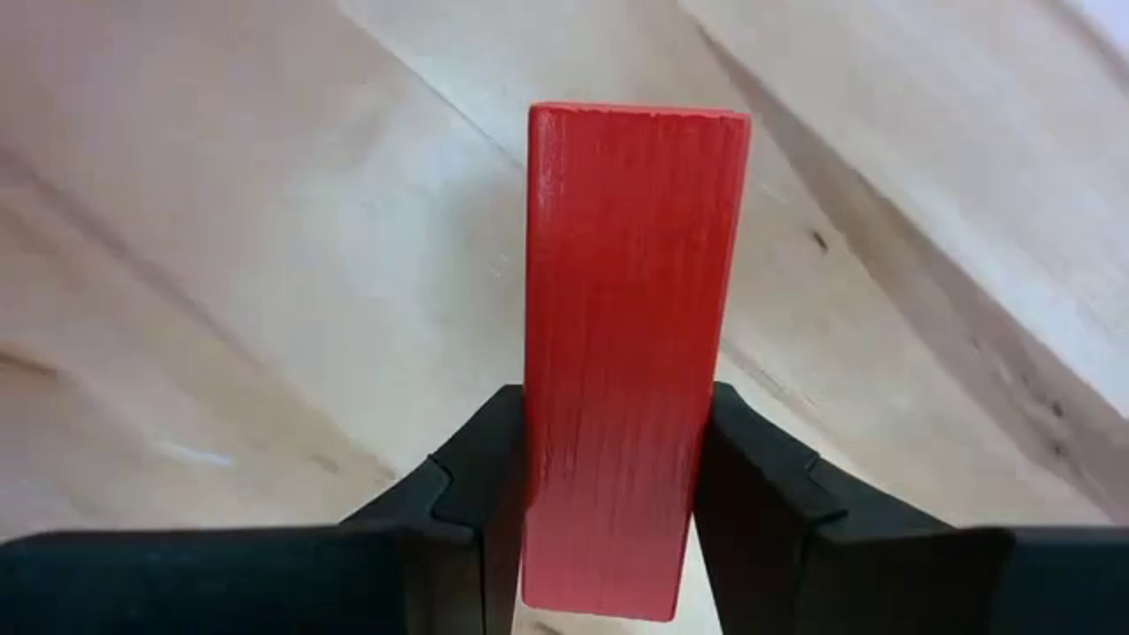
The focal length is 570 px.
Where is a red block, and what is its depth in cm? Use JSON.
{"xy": [637, 168], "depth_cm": 7.3}
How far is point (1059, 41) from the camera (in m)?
0.11
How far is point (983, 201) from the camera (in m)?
0.12
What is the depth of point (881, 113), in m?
0.12
